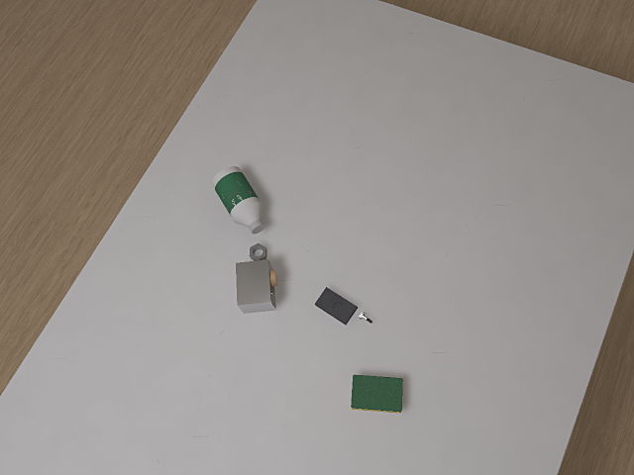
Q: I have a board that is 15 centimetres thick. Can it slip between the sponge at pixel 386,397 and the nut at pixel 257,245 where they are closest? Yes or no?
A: yes
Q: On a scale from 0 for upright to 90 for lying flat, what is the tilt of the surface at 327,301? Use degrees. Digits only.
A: 90
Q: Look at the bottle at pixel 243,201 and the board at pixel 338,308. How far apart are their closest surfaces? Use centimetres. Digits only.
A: 17
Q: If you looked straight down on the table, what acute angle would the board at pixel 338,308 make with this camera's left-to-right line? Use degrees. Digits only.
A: 34
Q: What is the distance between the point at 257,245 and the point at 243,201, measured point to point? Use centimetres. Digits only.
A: 9
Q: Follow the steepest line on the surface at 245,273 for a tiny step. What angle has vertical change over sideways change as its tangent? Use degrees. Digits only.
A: 0
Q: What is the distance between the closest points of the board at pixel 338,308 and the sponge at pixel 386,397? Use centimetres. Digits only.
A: 10
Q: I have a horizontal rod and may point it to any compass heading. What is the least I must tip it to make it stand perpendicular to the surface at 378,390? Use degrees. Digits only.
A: 90
